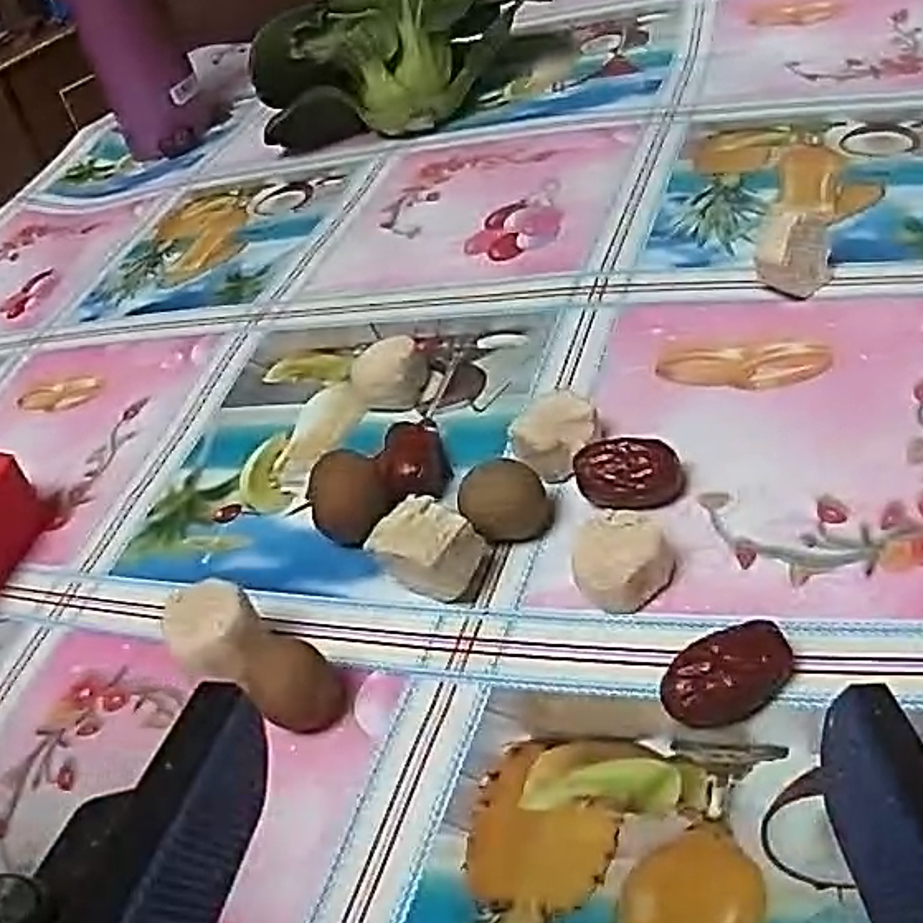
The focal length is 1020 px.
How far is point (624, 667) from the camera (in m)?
0.228
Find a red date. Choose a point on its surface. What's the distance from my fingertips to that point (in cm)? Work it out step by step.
Where the fingertips would meet: at (551, 711), depth ≈ 12.9 cm
Red date: at (733, 667), depth ≈ 20.4 cm
Ahead = object depth − fingertip depth = 20.4 − 12.9 = 7.5 cm
Right of the fingertips ≈ 3.8 cm
Down from the fingertips ≈ 1.2 cm
Total distance = √(ahead² + right² + down²) = √(7.5² + 3.8² + 1.2²) = 8.5 cm
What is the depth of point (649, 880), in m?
0.186
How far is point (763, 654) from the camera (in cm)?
20.6
